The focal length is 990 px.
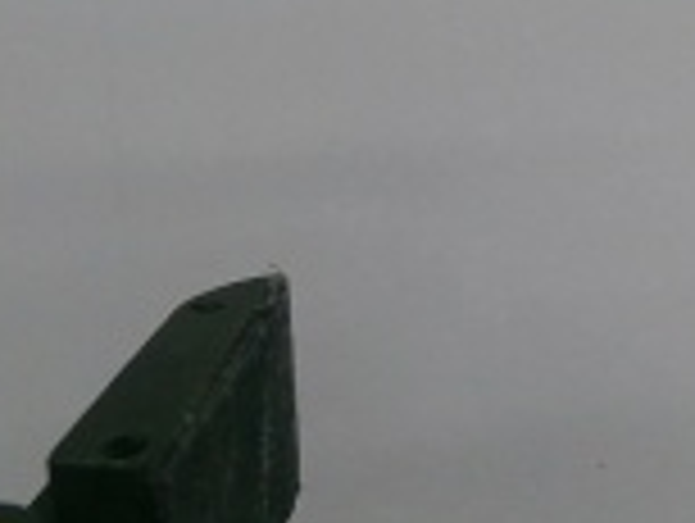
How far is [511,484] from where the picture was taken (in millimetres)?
159

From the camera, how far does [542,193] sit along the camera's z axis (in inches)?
7.84

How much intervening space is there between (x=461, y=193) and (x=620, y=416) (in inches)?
2.23

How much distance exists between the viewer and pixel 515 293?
0.183 m

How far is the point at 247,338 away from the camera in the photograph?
91 millimetres

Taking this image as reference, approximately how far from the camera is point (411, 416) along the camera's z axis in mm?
166

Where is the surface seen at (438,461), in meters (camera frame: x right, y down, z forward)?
(0.015, 0.033, 0.161)

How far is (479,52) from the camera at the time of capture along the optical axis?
22.5 cm

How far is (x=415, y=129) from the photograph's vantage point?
208mm

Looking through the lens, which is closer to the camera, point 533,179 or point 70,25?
point 533,179

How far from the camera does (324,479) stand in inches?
6.23

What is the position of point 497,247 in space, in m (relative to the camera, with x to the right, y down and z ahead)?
(0.029, -0.003, 0.190)

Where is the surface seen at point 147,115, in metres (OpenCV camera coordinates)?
(-0.039, -0.029, 0.207)

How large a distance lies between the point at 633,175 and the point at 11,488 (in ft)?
0.432

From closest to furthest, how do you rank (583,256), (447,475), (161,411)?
(161,411)
(447,475)
(583,256)

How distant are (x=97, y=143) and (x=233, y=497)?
13.0cm

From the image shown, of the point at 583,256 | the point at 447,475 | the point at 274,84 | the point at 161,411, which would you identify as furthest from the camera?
the point at 274,84

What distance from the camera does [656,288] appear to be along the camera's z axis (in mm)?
185

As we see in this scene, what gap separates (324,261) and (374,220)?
14 mm

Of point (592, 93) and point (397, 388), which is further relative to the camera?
point (592, 93)

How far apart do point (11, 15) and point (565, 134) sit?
0.122 meters

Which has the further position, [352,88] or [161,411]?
[352,88]

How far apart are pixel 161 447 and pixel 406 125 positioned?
0.476ft
